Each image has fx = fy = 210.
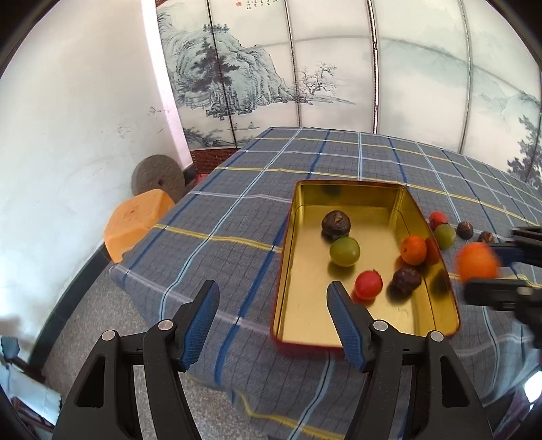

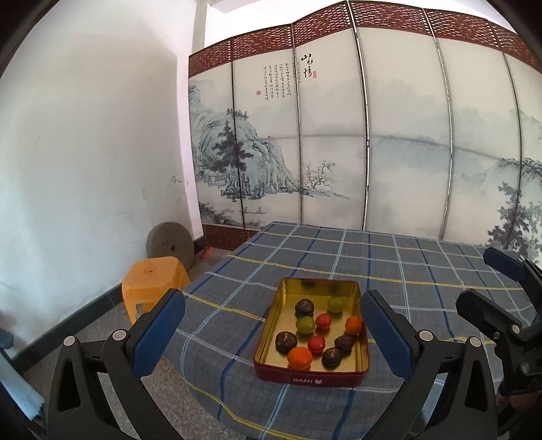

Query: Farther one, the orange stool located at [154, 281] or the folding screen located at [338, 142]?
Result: folding screen
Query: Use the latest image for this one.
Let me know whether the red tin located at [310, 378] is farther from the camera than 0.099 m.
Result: yes
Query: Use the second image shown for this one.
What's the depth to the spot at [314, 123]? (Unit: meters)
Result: 1.161
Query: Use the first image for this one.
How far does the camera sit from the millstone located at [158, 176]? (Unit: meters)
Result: 1.379
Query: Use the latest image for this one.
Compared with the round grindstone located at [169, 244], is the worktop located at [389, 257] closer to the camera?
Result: yes
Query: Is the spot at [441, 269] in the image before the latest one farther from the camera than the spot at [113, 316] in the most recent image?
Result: no
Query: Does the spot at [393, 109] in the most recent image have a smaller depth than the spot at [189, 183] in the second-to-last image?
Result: yes
